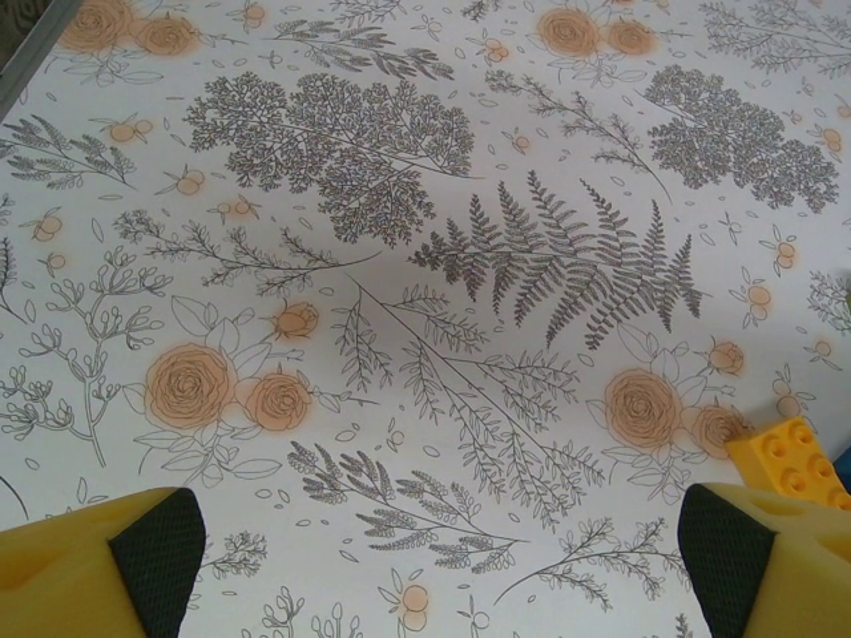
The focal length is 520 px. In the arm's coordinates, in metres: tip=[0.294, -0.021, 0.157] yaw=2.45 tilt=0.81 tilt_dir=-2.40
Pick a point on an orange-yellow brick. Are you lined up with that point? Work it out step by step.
Orange-yellow brick: pixel (789, 453)
Spot straight below the gripper: (392, 508)
Gap right in the picture ≈ 0.180 m
Gap up in the picture ≈ 0.021 m
Picture right, in the arm's axes = (cos(yaw), sin(yaw)) = (cos(2.45), sin(2.45)) = (-0.770, 0.638)
Picture up, in the arm's axes = (-sin(yaw), cos(yaw)) = (-0.638, -0.770)
Move = gap right × picture right + gap up × picture up = 0.180 × (-0.770, 0.638) + 0.021 × (-0.638, -0.770) = (-0.152, 0.099) m
Target = tip + move = (0.294, -0.021) + (-0.152, 0.099) = (0.142, 0.078) m
Length of the move = √((-0.152)² + 0.099²) = 0.181 m
Lined up (within 0.02 m)? 0.181 ≥ 0.02, so no
